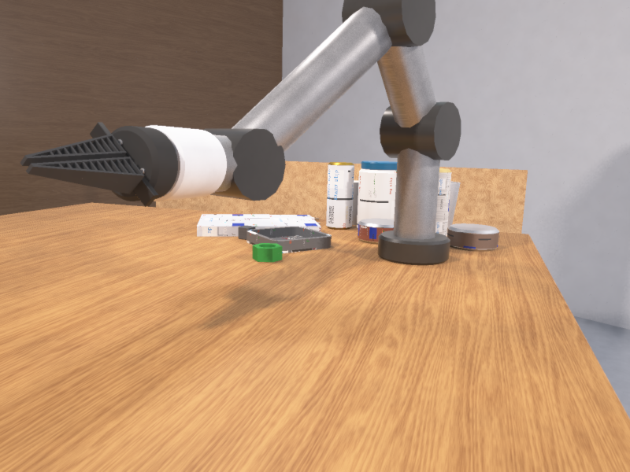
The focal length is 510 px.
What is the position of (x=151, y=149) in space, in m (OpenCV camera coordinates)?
(-0.140, -0.075, 0.437)

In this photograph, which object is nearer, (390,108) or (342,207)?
(390,108)

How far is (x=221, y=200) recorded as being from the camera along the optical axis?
1.577 metres

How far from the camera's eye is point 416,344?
0.447 m

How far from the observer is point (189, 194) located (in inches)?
19.82

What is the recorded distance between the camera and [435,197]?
29.66 inches

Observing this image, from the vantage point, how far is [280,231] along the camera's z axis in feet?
3.010

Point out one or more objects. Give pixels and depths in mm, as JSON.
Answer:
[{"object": "tray", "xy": [290, 234], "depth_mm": 930}, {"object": "can", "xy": [339, 195], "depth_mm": 1012}, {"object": "nut", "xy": [267, 252], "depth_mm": 733}, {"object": "book", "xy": [260, 222], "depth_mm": 981}]

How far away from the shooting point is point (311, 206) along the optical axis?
1490mm

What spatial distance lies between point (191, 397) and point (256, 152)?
0.309 m

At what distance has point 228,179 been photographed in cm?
55.3

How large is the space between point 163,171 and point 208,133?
3.96 inches

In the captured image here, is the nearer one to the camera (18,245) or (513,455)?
(513,455)

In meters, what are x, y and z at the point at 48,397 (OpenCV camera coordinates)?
(-0.177, 0.108, 0.339)

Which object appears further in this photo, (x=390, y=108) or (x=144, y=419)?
(x=390, y=108)

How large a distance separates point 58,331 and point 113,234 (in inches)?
19.50

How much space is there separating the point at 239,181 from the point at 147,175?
5.41 inches

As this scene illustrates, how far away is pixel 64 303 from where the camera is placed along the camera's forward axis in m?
0.532
